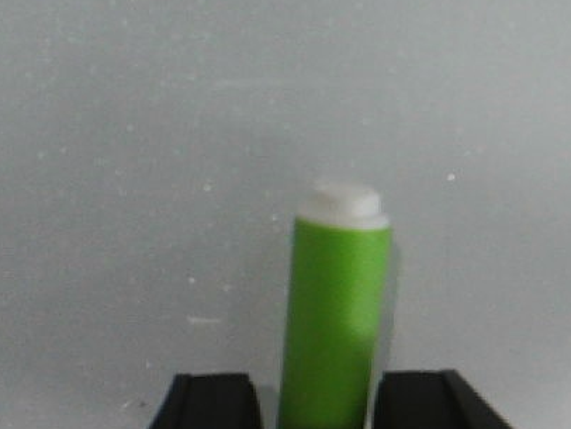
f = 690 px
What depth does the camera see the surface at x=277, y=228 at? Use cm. 12.0 cm
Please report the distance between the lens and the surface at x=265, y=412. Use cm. 12.3 cm
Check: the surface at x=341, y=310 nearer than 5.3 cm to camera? No
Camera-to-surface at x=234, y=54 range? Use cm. 11.6 cm
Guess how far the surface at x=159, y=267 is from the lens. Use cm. 12.2 cm
